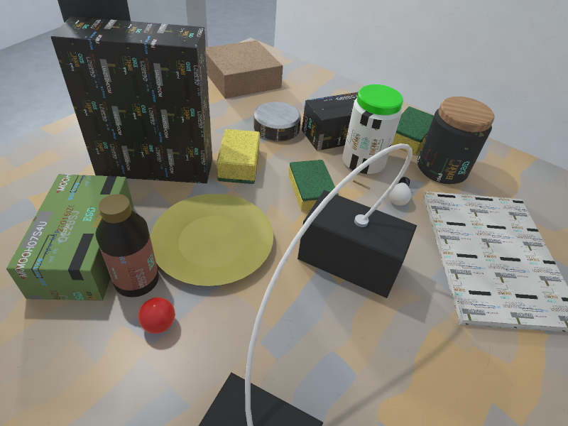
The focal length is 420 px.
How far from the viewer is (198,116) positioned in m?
0.570

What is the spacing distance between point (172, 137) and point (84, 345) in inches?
11.58

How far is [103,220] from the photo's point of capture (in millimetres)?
438

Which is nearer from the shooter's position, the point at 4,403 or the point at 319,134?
the point at 4,403

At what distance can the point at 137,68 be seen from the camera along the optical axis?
52.3cm

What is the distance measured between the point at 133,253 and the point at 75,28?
293 mm

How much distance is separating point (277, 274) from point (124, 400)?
21.5 centimetres

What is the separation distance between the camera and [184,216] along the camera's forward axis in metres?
0.592

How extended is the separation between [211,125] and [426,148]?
38.0 cm

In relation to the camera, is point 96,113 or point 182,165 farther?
point 182,165

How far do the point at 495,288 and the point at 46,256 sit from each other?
546mm

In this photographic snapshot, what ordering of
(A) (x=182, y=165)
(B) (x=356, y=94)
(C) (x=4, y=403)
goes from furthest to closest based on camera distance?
(B) (x=356, y=94) > (A) (x=182, y=165) > (C) (x=4, y=403)

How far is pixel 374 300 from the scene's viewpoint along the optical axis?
528mm

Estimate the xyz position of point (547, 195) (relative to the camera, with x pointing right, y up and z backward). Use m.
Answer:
(0.440, 0.029, -0.700)

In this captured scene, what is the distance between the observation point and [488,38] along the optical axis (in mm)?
824

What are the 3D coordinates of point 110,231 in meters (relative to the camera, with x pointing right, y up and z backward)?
(-0.181, -0.020, -0.436)

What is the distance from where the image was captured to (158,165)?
633 mm

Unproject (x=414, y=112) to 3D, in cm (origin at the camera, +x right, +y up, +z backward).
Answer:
(24.8, 19.0, -79.0)

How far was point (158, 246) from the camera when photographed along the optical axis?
21.54 inches

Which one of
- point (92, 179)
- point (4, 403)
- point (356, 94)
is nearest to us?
point (4, 403)

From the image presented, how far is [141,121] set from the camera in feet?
1.897

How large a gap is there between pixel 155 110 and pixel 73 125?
0.870 feet

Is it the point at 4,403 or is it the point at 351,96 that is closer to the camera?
the point at 4,403
